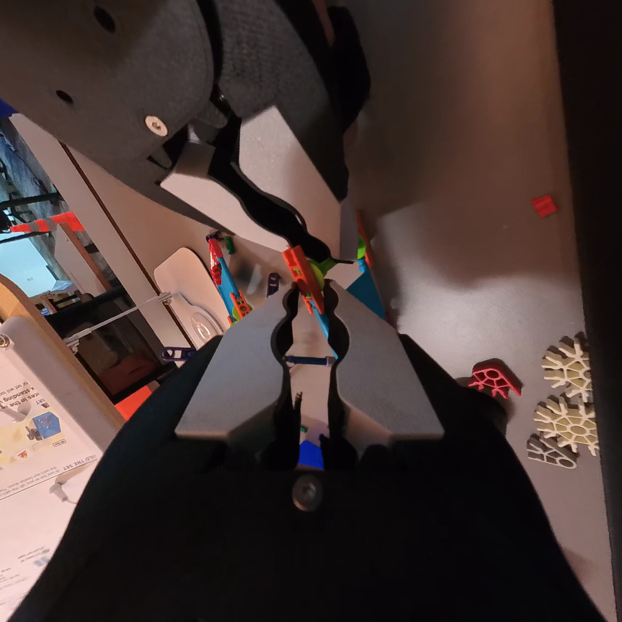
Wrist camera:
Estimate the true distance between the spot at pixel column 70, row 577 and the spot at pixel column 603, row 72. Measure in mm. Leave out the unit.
180
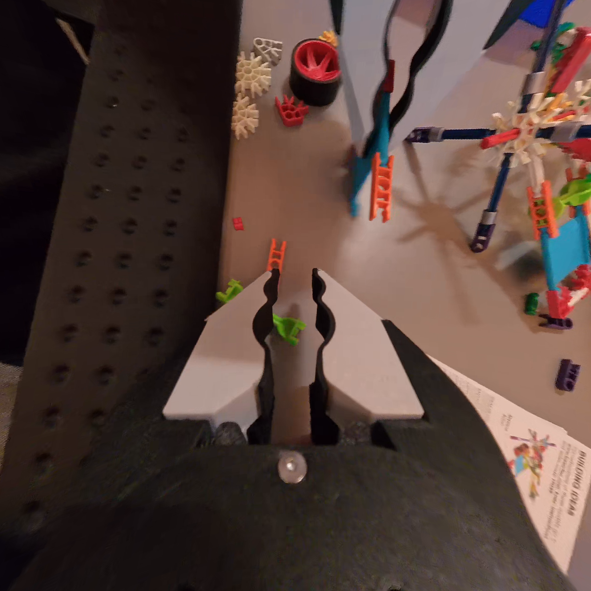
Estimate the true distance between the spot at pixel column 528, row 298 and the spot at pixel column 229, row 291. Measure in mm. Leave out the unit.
231
